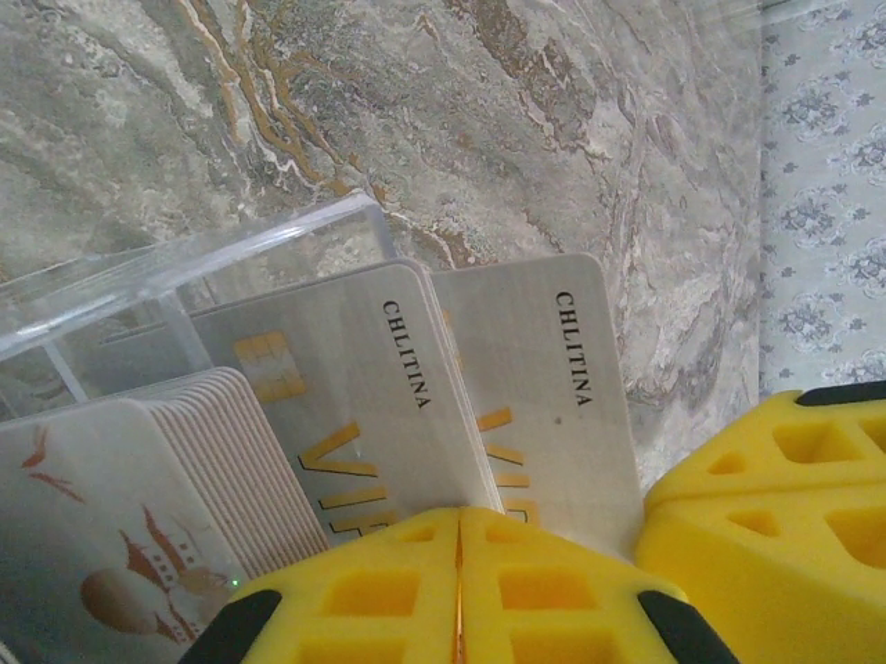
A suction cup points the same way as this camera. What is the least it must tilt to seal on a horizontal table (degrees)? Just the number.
48
